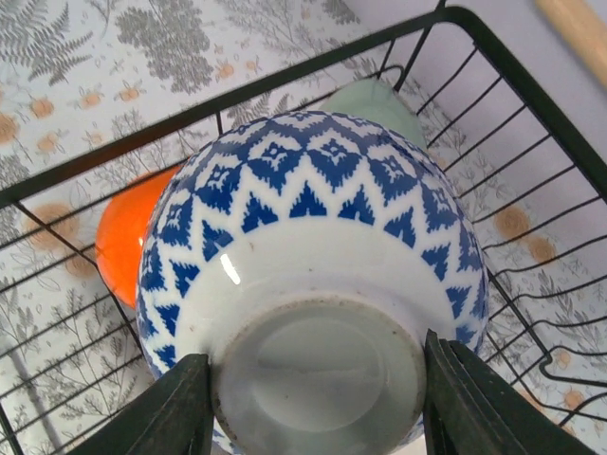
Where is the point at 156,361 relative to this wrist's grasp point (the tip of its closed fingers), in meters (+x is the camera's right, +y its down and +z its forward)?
(-0.040, 0.000, 0.010)

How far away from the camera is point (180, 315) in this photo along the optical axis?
9.6 cm

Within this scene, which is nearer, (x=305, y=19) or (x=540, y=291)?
(x=540, y=291)

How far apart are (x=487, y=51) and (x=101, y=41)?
35.8 centimetres

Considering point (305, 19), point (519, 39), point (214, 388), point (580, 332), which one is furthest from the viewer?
point (305, 19)

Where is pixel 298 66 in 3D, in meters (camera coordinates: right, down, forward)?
(-0.003, -0.098, 0.249)

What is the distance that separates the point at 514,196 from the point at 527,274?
8.3 centimetres

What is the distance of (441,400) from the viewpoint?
8.1 cm

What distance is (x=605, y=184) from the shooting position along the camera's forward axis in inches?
10.26

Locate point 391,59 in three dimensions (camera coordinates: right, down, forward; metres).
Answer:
(0.098, -0.188, 0.455)

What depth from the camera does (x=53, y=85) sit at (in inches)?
15.01

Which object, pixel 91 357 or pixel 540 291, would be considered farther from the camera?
pixel 540 291

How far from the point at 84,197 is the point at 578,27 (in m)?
0.381

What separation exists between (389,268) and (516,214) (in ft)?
1.273

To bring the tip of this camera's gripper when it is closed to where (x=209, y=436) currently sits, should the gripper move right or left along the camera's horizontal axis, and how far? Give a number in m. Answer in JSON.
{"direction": "left", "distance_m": 0.023}

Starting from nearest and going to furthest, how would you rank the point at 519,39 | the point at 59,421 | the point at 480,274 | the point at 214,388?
1. the point at 214,388
2. the point at 480,274
3. the point at 59,421
4. the point at 519,39

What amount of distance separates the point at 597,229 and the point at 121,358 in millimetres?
436

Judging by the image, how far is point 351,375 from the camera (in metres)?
0.089

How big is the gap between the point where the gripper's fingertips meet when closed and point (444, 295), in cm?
3.7

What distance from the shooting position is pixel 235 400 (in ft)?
0.287

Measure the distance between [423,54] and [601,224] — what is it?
9.32 inches

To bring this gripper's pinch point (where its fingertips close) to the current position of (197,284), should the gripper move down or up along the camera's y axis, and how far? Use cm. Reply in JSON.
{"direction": "up", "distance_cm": 2.2}

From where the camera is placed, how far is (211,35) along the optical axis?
428mm

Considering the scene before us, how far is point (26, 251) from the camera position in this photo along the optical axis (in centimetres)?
33.3

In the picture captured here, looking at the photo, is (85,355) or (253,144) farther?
(85,355)

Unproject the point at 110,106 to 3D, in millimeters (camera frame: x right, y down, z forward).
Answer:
(-183, -115, 385)

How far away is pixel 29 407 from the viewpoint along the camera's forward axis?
30.1cm
